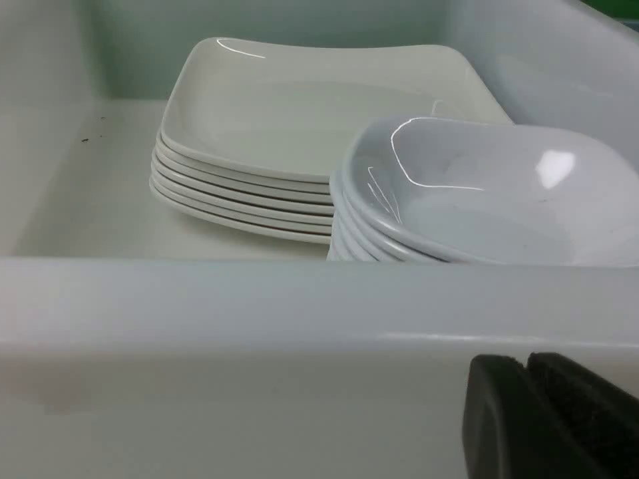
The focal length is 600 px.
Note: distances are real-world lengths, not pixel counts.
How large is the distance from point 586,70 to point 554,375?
0.953 feet

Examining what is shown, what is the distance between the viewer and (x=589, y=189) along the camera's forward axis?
0.255m

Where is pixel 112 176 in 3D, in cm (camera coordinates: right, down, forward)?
(-15.8, -4.8, 45.3)

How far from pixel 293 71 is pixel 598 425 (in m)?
0.433

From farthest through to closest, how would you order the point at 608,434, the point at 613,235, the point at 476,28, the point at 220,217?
the point at 476,28 > the point at 220,217 > the point at 613,235 > the point at 608,434

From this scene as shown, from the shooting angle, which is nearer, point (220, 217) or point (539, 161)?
point (539, 161)

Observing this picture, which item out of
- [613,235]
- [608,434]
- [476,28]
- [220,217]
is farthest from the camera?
[476,28]

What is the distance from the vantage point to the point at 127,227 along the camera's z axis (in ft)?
1.310

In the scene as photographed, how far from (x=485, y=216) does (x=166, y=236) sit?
0.217 metres

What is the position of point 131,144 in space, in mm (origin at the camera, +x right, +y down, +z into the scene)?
(-156, -79, 494)

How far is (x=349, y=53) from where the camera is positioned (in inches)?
20.06

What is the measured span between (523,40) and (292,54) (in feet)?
0.585

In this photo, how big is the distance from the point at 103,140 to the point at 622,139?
1.255ft

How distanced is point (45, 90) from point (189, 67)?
10.6 cm

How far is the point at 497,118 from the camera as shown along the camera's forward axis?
40.4 cm

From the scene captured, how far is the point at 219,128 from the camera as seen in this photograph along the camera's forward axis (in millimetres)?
427

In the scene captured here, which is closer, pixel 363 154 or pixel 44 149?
pixel 363 154

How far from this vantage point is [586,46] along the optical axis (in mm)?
349

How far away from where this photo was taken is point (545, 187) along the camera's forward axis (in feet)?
0.877

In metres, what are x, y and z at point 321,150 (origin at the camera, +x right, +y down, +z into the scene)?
(0.001, -0.063, 0.421)

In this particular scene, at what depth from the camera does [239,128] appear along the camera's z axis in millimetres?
433

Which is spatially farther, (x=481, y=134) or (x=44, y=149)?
(x=44, y=149)

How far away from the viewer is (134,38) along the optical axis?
516 mm
